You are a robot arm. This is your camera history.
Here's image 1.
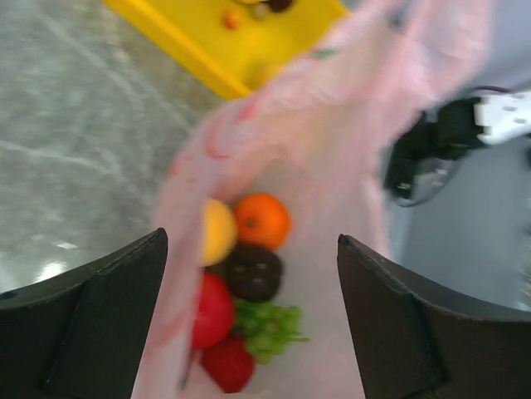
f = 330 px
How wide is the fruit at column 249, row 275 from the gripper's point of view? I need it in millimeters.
I'd put it at 68 mm.
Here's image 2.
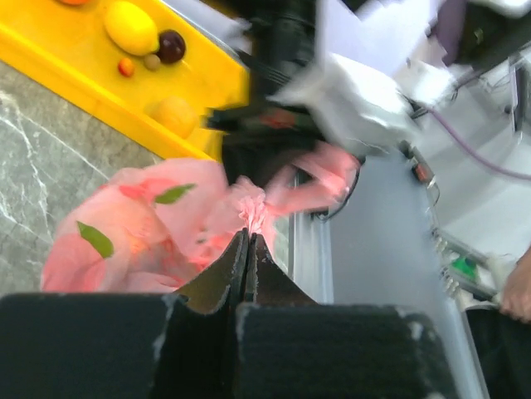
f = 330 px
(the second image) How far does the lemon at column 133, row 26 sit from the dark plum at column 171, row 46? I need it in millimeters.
Around 67 mm.
